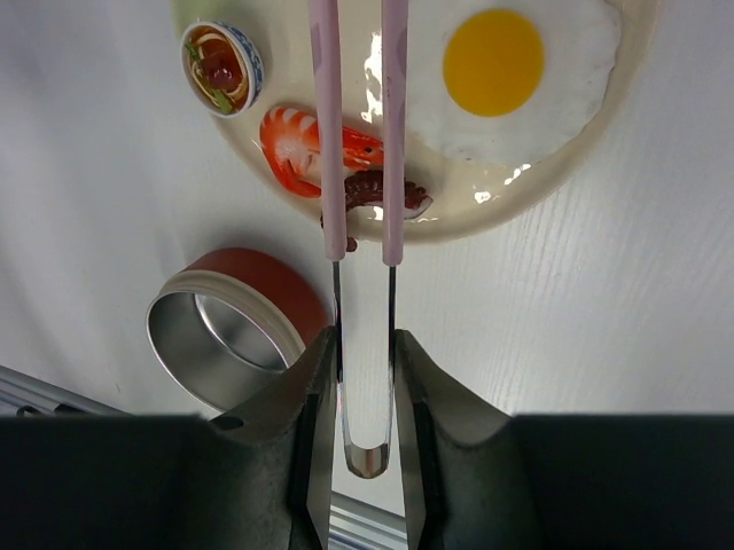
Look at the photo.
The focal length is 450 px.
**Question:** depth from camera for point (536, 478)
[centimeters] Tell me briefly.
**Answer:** About 3.1 cm from the camera.

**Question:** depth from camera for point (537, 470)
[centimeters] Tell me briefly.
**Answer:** About 3.2 cm from the camera.

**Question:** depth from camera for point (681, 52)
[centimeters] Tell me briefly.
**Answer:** About 16.5 cm from the camera.

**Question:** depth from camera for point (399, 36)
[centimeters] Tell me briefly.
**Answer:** About 10.2 cm from the camera.

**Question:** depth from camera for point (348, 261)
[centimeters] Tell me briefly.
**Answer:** About 27.5 cm from the camera.

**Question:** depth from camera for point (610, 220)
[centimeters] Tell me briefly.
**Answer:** About 20.8 cm from the camera.

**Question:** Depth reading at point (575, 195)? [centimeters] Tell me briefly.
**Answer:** 20.7 cm from the camera.

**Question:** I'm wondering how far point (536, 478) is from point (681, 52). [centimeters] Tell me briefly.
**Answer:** About 19.6 cm apart.

